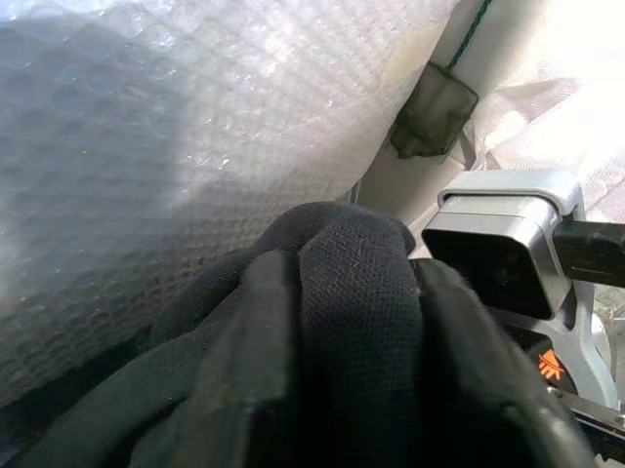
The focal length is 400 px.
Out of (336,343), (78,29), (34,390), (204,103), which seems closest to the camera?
(336,343)

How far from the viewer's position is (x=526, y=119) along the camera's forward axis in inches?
13.74

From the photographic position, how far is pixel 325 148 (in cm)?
22.3

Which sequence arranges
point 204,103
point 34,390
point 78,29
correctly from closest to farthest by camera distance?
point 78,29 → point 204,103 → point 34,390

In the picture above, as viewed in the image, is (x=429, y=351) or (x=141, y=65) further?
(x=141, y=65)

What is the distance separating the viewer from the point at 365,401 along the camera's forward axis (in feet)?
0.206

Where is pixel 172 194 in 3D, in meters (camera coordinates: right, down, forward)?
(-0.053, -0.015, 0.147)

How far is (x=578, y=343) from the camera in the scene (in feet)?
0.469

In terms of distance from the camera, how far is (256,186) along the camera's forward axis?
0.620 feet

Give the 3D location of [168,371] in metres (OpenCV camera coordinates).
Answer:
(-0.036, 0.033, 0.096)

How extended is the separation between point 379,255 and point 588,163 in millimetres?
302

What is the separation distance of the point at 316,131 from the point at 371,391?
0.159 metres

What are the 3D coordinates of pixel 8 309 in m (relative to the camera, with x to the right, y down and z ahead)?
(-0.100, 0.024, 0.128)

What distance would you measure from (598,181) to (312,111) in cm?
24.3

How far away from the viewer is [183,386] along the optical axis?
3.52 inches

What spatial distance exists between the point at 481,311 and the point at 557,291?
0.074m

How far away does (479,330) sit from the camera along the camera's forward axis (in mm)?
63

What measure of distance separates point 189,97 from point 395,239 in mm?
83

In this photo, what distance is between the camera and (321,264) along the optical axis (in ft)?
0.249

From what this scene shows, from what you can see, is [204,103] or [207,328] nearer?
[207,328]

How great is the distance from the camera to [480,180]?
13.7 cm

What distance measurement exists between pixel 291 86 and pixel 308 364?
0.412 feet

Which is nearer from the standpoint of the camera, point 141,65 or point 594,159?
point 141,65
